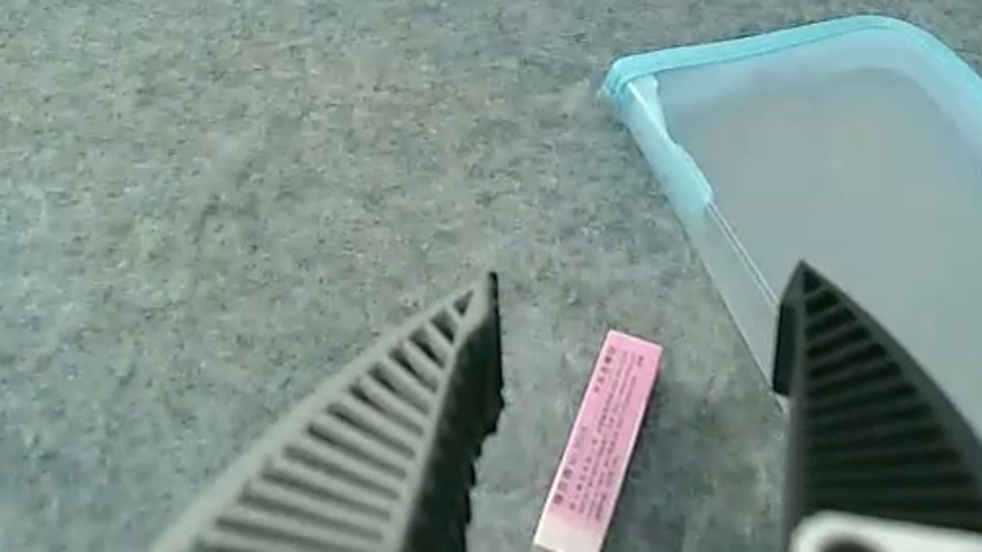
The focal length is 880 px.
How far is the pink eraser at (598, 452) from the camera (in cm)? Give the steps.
True span ~ 1.5 cm
Opposite edges: (569, 442), (630, 463)
Span in the image = sqrt((630 - 569)**2 + (463 - 442)**2) = 65 px
Distance = focal length * true span / span in the image = 880 * 1.5 / 65 = 20.3 cm
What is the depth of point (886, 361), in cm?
10.4
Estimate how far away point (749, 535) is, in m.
0.210
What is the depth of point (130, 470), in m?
0.216
